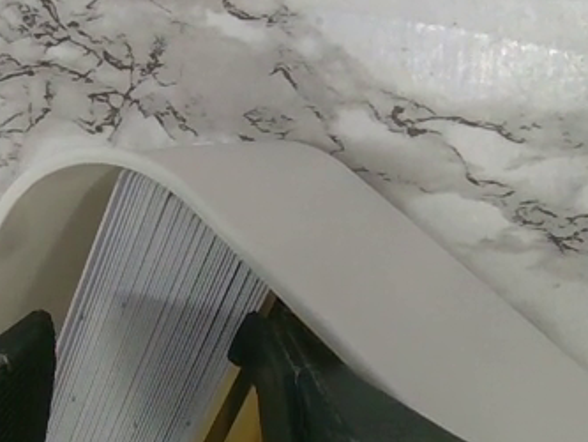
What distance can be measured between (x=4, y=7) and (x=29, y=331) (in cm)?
14.9

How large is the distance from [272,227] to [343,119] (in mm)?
61

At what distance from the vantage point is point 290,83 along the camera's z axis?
7.87 inches

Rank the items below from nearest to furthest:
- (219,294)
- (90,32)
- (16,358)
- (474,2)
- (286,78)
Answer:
(16,358), (219,294), (474,2), (286,78), (90,32)

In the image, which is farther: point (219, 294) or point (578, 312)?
point (578, 312)

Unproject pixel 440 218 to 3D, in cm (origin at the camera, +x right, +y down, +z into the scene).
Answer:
(3.4, -0.1, 19.0)

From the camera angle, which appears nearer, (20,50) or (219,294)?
(219,294)

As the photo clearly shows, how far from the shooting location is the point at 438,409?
0.411ft

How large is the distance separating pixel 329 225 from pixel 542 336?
59 mm

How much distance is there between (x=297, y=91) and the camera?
0.199 m

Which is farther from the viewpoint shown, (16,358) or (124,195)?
(124,195)

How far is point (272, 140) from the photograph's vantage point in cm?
20.4

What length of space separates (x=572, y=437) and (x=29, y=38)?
0.612 ft

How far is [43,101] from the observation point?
23.3 centimetres

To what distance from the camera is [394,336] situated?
137 millimetres

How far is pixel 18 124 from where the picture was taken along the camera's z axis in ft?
0.784

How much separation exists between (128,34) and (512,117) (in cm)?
10.8

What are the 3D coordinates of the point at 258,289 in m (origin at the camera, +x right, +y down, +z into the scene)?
(-0.007, 0.013, 0.149)

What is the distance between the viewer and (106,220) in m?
0.160

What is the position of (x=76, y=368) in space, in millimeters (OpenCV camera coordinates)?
(-50, 34, 170)

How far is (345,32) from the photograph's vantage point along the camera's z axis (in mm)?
192

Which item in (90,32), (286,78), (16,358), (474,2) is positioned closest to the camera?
(16,358)

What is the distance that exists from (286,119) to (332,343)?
0.089 m
